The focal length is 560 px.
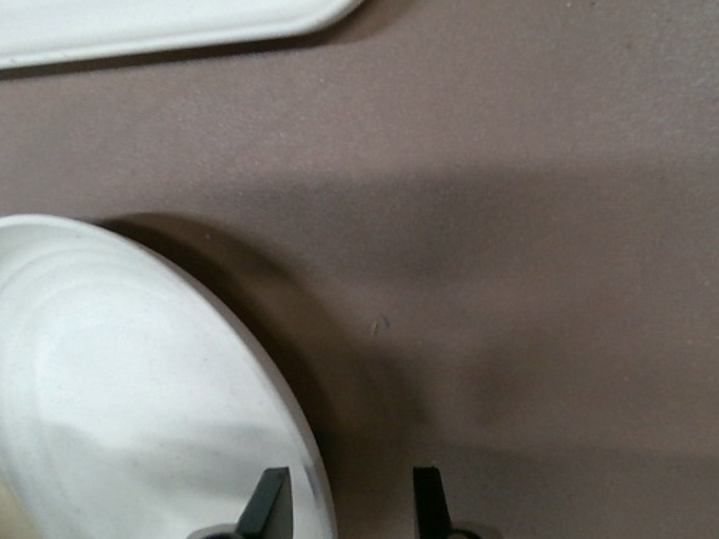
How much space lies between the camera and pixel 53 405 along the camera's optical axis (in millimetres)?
225

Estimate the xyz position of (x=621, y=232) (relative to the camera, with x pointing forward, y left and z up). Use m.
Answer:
(0.133, -0.064, 0.009)

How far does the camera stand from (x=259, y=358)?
0.545 feet

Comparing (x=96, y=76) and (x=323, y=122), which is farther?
(x=96, y=76)

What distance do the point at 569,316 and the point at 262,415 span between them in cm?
10.1

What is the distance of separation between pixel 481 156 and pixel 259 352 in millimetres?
86

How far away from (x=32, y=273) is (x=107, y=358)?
39 mm

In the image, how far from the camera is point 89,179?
0.202 meters

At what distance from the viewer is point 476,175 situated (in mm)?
145

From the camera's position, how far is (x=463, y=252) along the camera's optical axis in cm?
15.0

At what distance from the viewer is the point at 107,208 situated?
0.201 m

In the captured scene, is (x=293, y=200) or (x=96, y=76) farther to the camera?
(x=96, y=76)

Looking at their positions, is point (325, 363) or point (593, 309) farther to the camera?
point (325, 363)

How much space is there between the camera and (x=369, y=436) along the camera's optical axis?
0.175 metres

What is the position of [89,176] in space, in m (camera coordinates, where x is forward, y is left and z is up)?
(0.201, 0.095, 0.033)

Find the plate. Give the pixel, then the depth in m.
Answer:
[97, 381], 0.210 m

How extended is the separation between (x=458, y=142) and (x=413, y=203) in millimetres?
20

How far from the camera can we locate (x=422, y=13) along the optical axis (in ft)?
0.469
